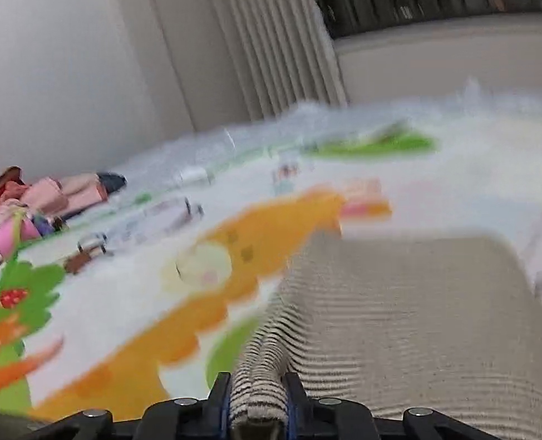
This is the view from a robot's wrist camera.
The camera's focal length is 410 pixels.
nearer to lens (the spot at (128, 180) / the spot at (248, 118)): The spot at (128, 180)
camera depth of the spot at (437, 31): 182 cm
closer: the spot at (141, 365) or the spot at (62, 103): The spot at (141, 365)
